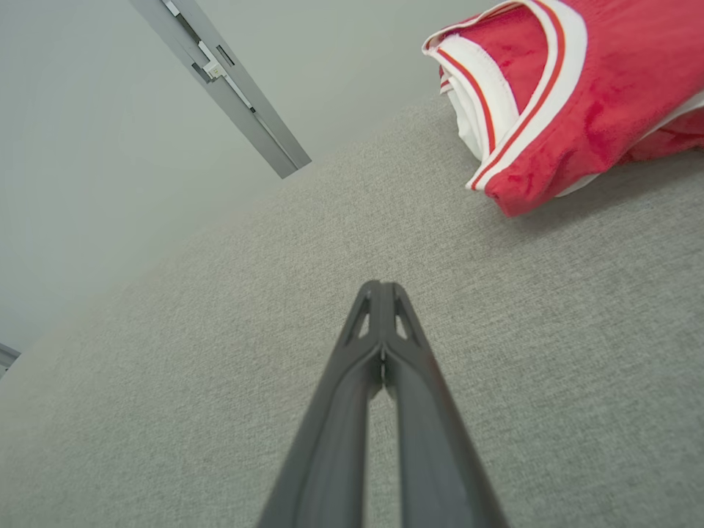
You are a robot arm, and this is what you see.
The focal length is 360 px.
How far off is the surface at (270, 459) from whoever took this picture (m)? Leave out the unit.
0.178
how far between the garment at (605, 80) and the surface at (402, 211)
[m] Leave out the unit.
0.129
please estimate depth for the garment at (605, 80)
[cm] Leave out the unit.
14.6
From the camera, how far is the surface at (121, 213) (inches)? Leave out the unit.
29.7
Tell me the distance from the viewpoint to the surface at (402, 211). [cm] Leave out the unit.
24.3
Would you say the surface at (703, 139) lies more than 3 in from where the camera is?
Yes.
